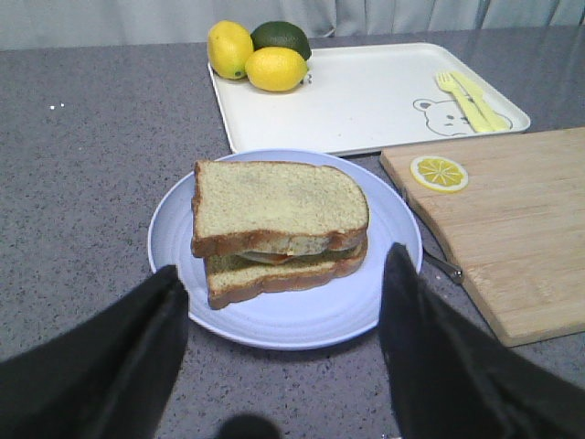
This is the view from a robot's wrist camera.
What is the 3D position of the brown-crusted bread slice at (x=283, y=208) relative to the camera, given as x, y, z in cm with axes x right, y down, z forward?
-0.7, 0.7, 35.0

